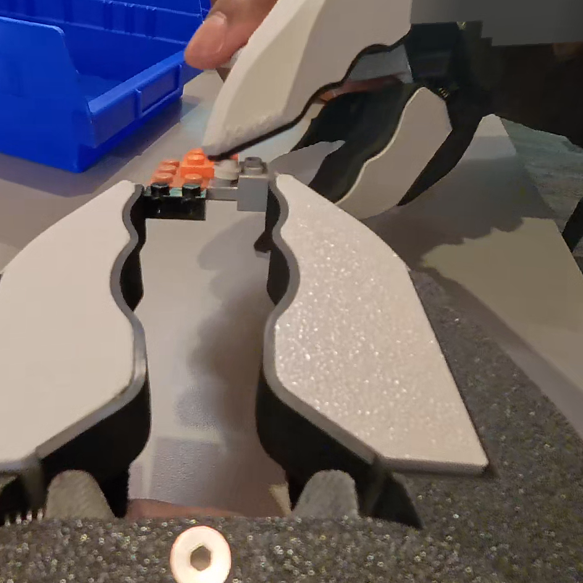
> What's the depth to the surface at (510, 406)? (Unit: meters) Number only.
0.078
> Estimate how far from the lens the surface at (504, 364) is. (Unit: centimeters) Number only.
8.4
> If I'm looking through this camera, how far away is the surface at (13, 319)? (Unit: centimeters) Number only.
7.8
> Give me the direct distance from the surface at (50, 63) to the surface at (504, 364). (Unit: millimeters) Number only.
293
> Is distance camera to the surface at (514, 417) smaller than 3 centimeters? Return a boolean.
false
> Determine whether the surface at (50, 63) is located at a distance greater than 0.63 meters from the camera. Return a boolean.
false
